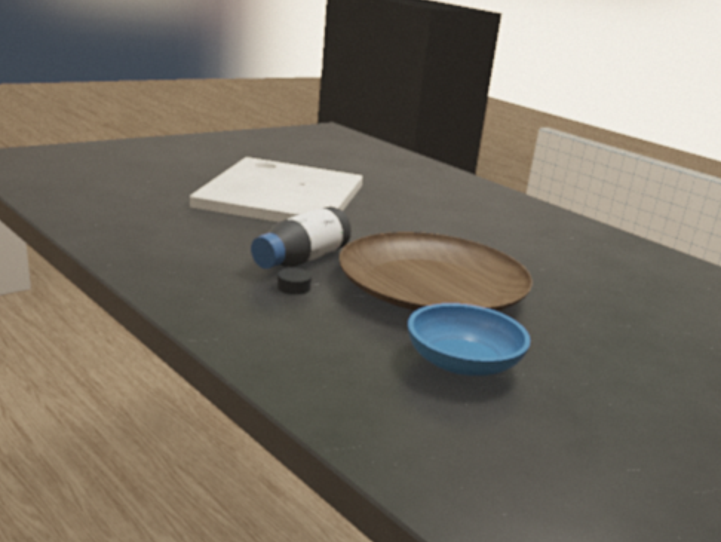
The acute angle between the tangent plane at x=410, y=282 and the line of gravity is 90 deg.
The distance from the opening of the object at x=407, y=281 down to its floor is 1.8 centimeters.
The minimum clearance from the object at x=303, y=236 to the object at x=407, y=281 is 1.3 centimeters.
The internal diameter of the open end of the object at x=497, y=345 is 8.6 centimeters.
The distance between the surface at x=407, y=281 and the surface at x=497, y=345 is 14.2 centimeters.
